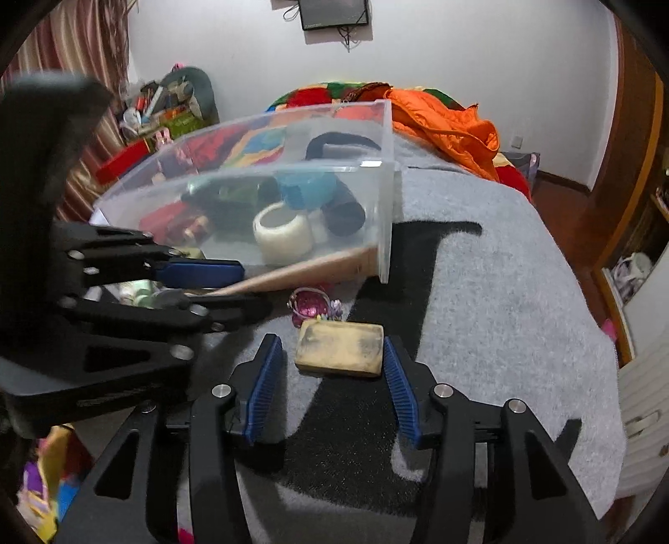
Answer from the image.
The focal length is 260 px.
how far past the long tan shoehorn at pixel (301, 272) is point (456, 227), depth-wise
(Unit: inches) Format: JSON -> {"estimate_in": 1.2}
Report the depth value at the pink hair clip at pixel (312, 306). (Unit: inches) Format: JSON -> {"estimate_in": 5.6}
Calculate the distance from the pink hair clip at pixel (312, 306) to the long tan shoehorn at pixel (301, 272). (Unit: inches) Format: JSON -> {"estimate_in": 0.8}
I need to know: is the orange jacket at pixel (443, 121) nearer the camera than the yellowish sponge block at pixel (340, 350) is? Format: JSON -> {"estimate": false}
